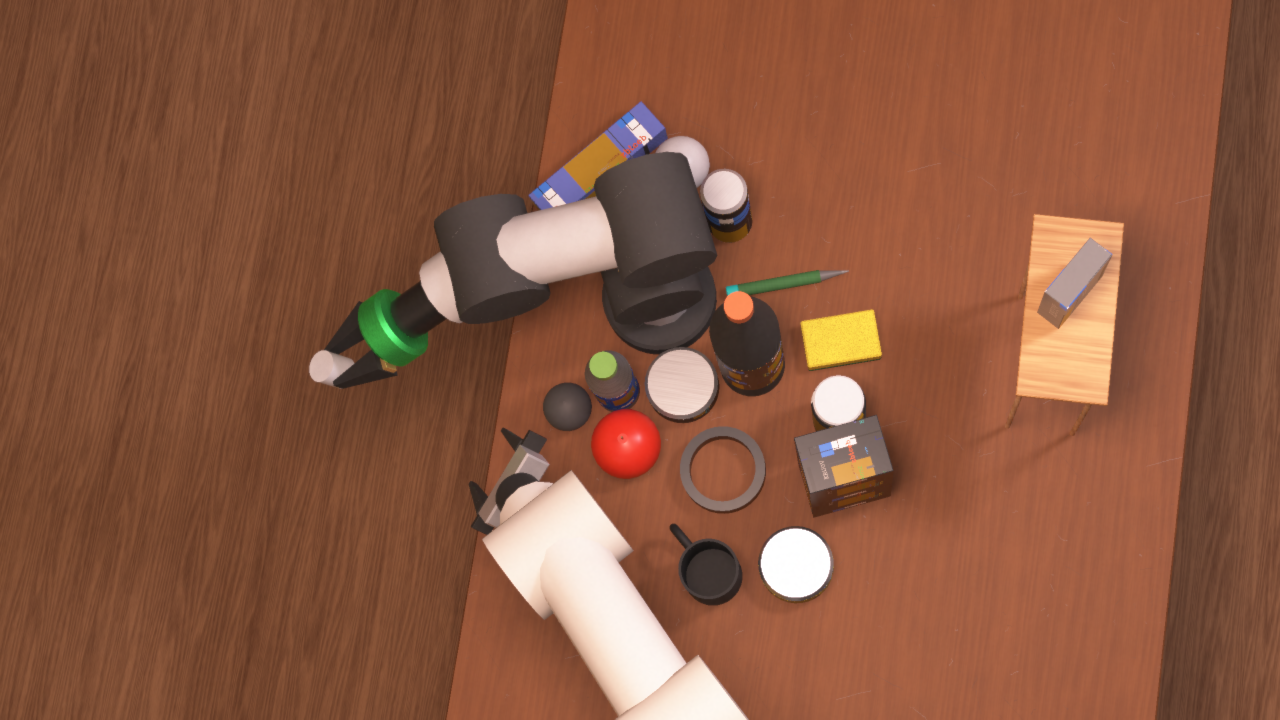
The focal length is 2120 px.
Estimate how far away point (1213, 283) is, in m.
3.115
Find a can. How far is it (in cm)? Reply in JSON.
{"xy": [726, 205], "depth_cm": 238.3}
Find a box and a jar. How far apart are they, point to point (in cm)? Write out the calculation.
Box: pixel (1074, 283), depth ≈ 208.1 cm
Jar: pixel (837, 402), depth ≈ 233.7 cm
Offset in the image plane ≈ 24.1 cm
Depth offset = 233.7 − 208.1 = 25.6 cm
Distance = √(offset in the image plane² + depth offset²) = √(24.1² + 25.6²) = 35.2 cm
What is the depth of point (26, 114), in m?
3.358
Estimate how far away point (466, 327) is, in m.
3.215
